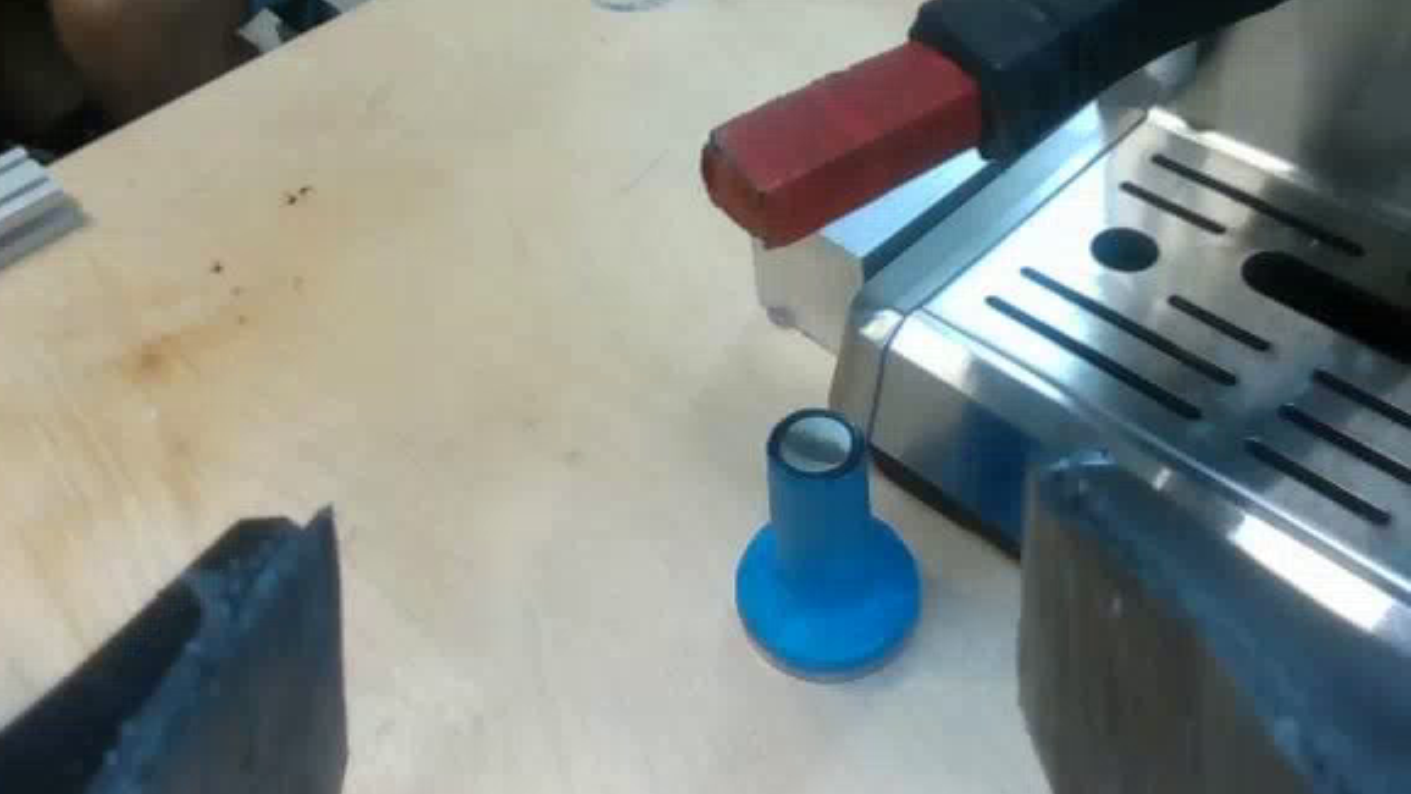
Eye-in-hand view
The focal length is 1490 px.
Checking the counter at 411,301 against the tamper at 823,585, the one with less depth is the tamper.
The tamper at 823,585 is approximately 43 mm in width.
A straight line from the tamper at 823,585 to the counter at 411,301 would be 207 mm long.
